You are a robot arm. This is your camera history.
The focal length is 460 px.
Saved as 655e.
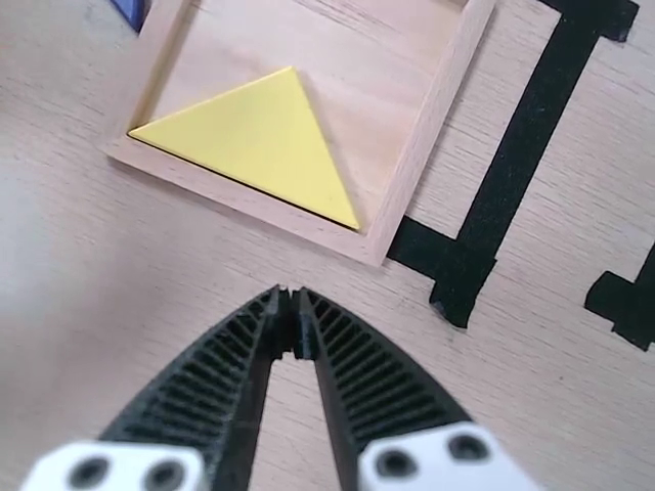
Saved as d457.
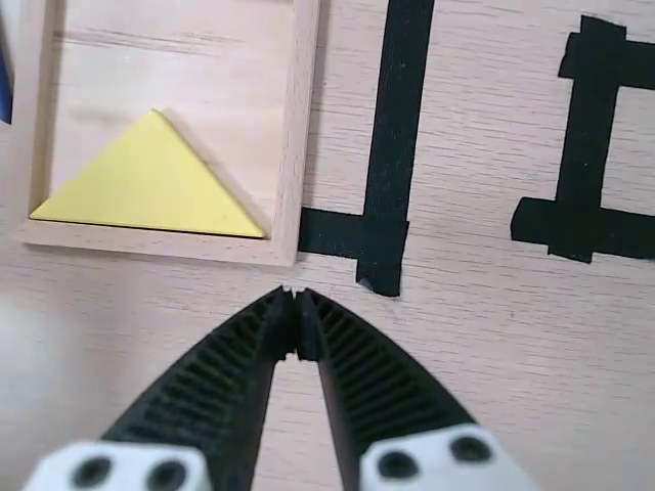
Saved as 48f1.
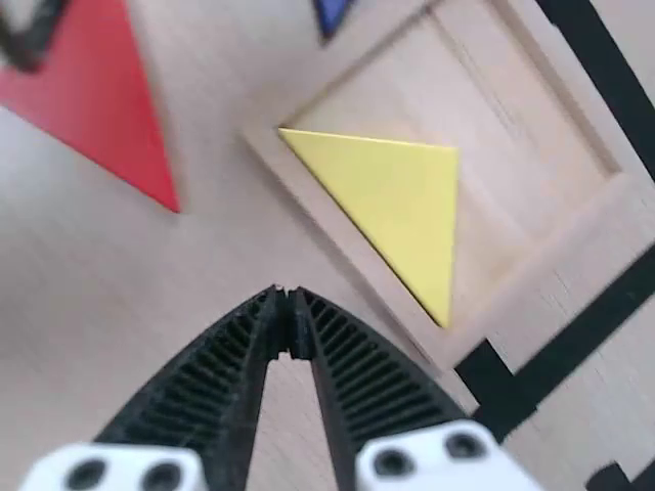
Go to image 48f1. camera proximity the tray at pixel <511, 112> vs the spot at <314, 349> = the spot at <314, 349>
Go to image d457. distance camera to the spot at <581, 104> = 19 centimetres
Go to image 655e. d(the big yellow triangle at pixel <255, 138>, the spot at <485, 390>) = 14 centimetres
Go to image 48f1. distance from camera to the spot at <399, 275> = 17 centimetres
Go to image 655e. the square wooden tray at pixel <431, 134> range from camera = 19 centimetres
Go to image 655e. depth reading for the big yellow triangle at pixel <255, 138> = 18 centimetres
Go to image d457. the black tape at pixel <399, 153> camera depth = 20 centimetres
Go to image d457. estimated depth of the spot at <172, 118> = 20 centimetres
